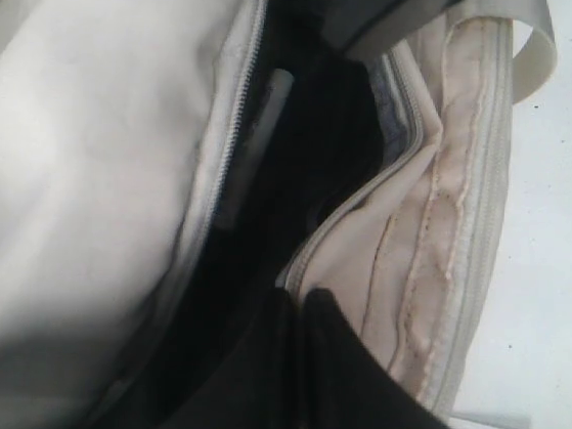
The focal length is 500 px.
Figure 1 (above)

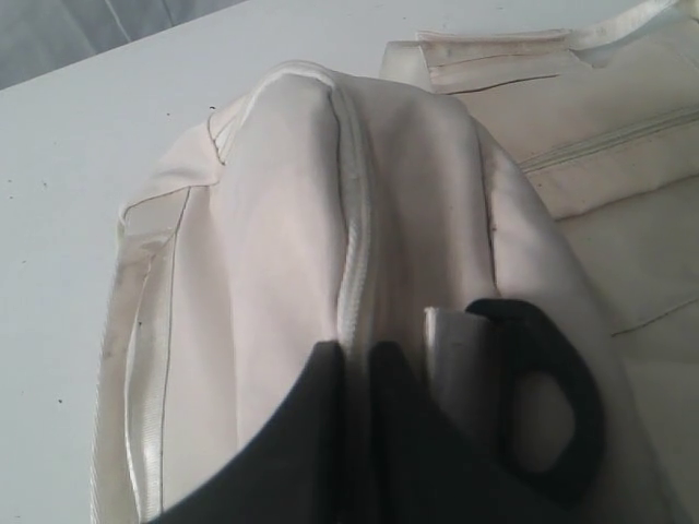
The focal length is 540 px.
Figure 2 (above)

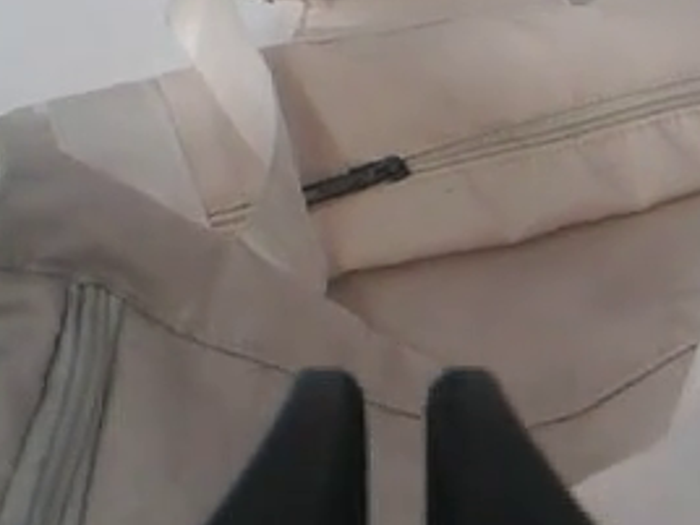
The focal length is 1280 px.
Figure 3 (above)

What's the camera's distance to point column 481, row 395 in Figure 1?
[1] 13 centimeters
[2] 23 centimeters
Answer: [2] 23 centimeters
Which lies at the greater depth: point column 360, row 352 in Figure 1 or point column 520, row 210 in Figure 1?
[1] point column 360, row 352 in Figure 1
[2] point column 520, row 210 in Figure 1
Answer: [2] point column 520, row 210 in Figure 1
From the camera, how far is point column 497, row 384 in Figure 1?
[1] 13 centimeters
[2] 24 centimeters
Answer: [2] 24 centimeters
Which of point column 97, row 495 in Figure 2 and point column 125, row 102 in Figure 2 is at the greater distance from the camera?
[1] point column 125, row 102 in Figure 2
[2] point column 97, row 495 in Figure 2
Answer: [1] point column 125, row 102 in Figure 2
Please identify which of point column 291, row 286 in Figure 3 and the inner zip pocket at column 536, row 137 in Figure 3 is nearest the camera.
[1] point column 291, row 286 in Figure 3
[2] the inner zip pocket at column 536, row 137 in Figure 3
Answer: [1] point column 291, row 286 in Figure 3
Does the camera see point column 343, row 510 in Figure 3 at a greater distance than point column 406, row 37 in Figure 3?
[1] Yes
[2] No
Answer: [2] No
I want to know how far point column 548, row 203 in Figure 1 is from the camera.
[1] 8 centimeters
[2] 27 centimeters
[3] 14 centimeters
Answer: [2] 27 centimeters
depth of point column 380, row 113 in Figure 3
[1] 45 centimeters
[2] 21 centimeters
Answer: [1] 45 centimeters
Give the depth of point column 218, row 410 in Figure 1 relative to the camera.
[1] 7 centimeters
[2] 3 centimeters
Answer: [1] 7 centimeters
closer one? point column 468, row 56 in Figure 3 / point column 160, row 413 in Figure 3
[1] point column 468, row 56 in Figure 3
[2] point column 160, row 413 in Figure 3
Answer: [2] point column 160, row 413 in Figure 3
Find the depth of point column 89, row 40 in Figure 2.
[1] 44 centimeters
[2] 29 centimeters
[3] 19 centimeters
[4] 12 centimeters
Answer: [1] 44 centimeters
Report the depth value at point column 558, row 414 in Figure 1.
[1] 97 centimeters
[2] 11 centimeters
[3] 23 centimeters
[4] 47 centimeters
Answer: [3] 23 centimeters
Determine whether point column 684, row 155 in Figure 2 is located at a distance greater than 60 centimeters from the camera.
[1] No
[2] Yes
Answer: [1] No
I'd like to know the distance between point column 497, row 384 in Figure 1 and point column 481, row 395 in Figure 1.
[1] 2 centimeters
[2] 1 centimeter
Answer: [2] 1 centimeter
